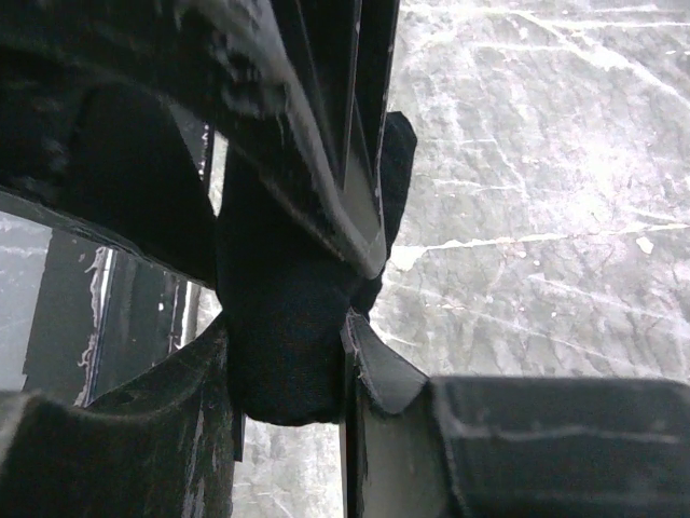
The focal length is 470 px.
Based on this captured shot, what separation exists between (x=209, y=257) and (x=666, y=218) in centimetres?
24.0

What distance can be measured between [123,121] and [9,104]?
2.8cm

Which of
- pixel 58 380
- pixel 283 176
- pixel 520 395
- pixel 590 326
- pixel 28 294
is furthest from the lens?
pixel 28 294

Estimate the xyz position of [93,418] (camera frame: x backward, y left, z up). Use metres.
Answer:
(-0.043, 0.024, -0.015)

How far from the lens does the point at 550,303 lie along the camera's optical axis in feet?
0.824

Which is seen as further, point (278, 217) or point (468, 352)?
point (468, 352)

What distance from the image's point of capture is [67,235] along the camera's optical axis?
326 millimetres

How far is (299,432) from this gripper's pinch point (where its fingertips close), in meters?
0.130

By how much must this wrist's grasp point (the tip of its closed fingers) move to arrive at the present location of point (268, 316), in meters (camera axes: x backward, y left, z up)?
(0.038, 0.004, 0.004)

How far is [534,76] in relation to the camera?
30.0 centimetres

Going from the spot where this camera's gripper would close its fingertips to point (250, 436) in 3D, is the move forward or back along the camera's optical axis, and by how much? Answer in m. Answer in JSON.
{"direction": "forward", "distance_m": 0.109}

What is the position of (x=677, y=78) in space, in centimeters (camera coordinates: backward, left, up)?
(-28.0, -19.3, 10.5)

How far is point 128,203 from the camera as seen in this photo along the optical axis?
118 mm

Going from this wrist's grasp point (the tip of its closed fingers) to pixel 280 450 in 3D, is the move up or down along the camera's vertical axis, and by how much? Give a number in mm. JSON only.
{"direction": "down", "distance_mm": 86}

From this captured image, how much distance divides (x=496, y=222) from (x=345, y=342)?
188 mm

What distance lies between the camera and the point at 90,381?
0.284 meters

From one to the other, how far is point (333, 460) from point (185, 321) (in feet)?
0.405

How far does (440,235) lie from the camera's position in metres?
0.276

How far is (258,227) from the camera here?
0.396ft

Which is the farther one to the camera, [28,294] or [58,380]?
[28,294]

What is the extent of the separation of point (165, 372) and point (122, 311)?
23.8cm

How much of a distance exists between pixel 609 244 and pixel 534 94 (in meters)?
0.105

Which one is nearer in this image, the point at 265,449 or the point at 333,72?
the point at 333,72

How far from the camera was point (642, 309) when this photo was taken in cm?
24.2

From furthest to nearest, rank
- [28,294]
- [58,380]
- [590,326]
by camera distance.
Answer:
1. [28,294]
2. [58,380]
3. [590,326]

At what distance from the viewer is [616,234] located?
0.843 ft

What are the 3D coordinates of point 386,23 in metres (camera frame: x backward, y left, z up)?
(-0.111, -0.010, 0.056)
